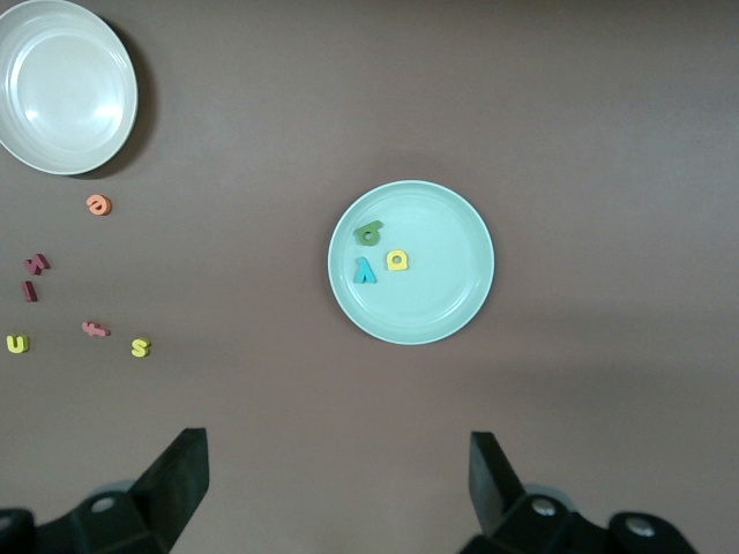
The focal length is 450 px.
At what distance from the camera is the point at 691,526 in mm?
588

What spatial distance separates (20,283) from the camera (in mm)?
602

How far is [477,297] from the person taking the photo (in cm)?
54.1

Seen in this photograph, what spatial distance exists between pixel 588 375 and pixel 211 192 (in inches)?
20.95

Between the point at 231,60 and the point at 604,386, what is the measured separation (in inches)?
24.25

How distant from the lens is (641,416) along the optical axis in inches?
22.41

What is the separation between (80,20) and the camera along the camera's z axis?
1.709 ft

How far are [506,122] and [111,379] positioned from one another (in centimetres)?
62.0

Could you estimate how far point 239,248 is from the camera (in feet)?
1.882

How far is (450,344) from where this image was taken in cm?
57.3

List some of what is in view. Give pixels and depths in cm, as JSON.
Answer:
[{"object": "green plate", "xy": [439, 289], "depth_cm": 55.9}]

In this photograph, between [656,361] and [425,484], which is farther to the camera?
[425,484]

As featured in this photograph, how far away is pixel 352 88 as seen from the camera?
53.2 centimetres

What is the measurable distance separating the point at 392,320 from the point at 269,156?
0.255m

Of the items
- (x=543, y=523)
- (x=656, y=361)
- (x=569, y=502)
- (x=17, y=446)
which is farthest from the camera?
(x=17, y=446)

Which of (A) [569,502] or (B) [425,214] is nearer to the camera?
(B) [425,214]

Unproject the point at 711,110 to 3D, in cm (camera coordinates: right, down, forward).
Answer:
(38.9, -19.3, 50.7)

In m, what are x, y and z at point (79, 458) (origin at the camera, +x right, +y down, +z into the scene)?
(-0.424, 0.261, 0.640)
